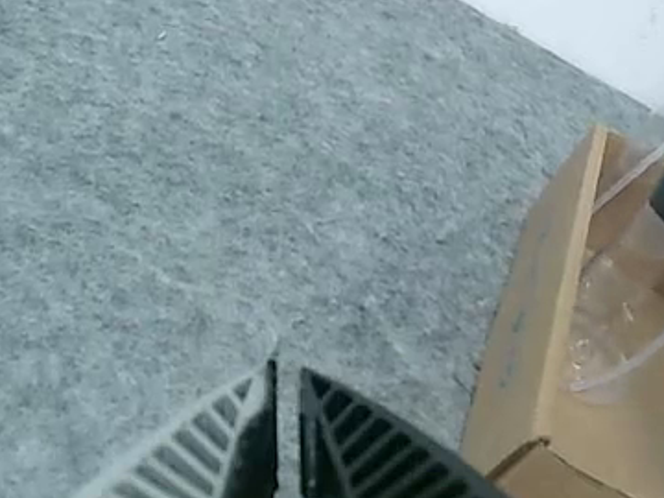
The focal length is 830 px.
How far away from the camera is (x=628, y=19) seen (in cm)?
43.7

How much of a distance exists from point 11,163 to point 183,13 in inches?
3.77

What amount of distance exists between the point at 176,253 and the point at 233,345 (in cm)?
3.3

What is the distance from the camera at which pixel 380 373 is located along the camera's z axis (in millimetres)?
240

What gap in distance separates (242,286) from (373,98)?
11.2cm

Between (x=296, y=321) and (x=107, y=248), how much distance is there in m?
0.056

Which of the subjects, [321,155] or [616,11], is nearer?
[321,155]

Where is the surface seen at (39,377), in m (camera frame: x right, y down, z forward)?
(-0.071, 0.031, 0.206)

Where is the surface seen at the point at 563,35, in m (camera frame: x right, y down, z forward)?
(0.127, -0.117, 0.454)

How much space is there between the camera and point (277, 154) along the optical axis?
279 mm

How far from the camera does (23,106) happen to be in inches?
9.90

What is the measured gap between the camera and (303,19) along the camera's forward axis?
33.0 centimetres

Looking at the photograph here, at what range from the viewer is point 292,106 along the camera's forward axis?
296 millimetres

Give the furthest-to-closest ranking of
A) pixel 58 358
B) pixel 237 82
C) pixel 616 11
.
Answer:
1. pixel 616 11
2. pixel 237 82
3. pixel 58 358

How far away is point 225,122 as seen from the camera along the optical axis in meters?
0.277

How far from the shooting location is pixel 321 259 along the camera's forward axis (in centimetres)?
25.8

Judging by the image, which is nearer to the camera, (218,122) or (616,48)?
(218,122)

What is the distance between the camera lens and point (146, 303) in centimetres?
22.5

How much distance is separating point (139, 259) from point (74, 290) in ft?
0.064

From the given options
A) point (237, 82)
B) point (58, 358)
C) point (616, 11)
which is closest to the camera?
point (58, 358)

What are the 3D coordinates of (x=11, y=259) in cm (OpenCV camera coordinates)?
(-8.3, 0.3, 22.3)

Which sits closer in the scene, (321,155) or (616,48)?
(321,155)

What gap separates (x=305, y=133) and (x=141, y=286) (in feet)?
0.296
